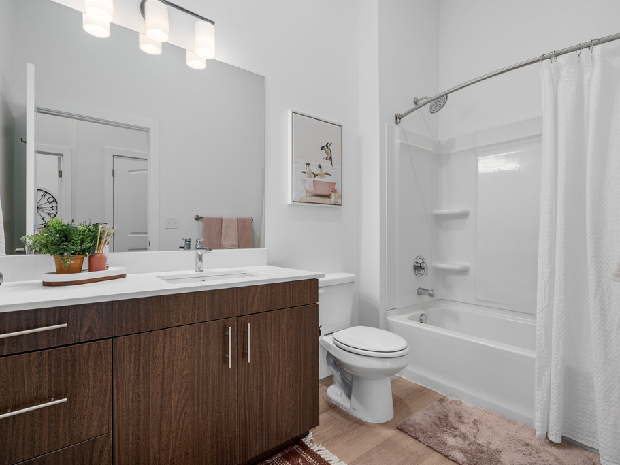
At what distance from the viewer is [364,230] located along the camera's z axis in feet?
8.36

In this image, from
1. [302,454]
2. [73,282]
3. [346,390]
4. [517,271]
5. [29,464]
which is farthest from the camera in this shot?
[517,271]

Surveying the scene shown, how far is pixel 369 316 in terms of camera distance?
251 centimetres

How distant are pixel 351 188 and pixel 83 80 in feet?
5.53

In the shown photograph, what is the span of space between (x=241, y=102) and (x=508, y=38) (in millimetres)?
2042

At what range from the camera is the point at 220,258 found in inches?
74.8

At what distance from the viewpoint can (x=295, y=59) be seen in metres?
2.24

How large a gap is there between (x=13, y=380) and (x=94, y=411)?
0.78ft

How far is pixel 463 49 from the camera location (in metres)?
2.77

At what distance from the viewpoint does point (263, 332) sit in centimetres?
145

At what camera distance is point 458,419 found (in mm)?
1805

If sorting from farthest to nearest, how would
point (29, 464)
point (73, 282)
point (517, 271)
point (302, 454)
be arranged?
point (517, 271), point (302, 454), point (73, 282), point (29, 464)

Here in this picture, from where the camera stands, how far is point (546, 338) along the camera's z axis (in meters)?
1.60

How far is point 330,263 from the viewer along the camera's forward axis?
2.41 metres

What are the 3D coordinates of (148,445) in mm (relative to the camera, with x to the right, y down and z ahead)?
(-546, 720, 1181)

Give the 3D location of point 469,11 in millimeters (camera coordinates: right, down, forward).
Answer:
(1278, -1766, 2727)

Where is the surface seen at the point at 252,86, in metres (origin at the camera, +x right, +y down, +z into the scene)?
(-0.34, -0.85, 2.03)

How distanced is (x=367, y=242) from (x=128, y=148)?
5.30 ft

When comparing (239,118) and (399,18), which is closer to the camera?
(239,118)

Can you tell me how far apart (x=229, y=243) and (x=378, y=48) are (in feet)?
5.71

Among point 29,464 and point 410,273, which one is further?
point 410,273

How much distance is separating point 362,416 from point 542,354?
94 cm

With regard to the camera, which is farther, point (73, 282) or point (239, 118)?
point (239, 118)
